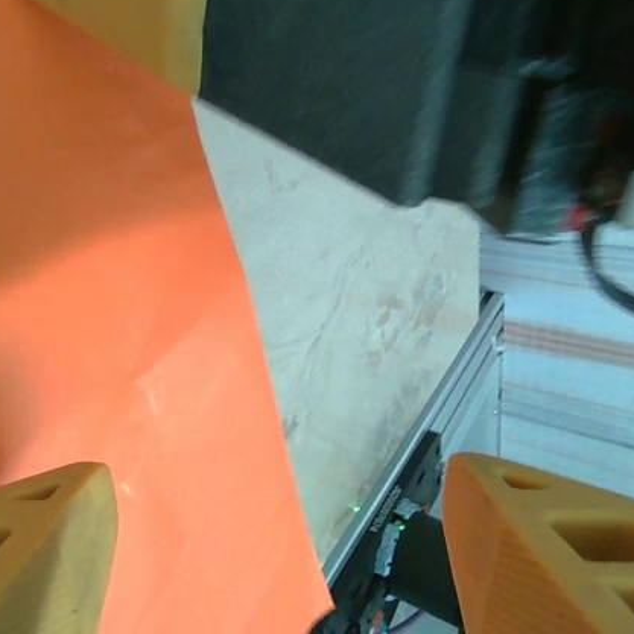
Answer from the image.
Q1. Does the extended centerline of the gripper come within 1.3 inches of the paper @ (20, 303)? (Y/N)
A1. N

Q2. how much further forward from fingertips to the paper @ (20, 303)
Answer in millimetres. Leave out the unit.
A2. 20

